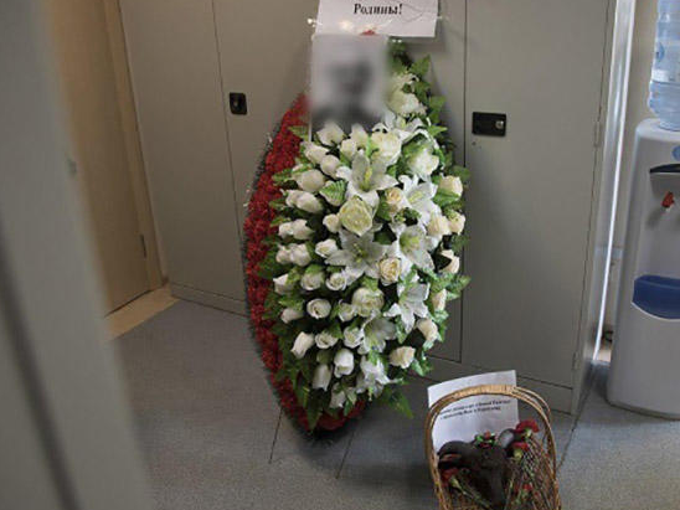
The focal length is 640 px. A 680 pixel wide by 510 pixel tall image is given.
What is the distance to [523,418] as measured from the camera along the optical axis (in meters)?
2.55

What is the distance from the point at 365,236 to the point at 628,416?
1438 millimetres

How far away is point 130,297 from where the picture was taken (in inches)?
147

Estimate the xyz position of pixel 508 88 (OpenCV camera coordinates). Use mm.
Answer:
(611, -604, 2296)

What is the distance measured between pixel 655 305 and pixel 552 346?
0.42m

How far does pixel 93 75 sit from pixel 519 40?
6.99 feet

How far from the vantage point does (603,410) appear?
2.59 metres

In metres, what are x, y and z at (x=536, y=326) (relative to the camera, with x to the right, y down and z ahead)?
(0.80, 0.29, 2.55)

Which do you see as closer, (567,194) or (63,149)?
(63,149)

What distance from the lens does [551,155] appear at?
229 centimetres

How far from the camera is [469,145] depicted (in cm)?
245

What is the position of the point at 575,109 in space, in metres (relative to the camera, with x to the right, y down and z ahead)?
(0.82, -0.51, 2.19)

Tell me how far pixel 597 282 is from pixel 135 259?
249cm

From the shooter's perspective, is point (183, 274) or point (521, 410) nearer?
point (521, 410)

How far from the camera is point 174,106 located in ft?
10.8

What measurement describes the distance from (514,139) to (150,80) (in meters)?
1.93

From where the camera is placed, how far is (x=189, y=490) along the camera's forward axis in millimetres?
2307

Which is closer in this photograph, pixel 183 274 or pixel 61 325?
pixel 61 325

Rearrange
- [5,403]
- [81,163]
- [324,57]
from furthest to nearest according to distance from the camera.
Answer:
1. [81,163]
2. [324,57]
3. [5,403]

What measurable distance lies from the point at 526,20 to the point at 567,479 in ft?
5.29

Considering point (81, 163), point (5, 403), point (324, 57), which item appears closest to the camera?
point (5, 403)

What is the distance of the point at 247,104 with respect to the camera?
304 cm

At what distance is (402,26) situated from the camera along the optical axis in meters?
2.37
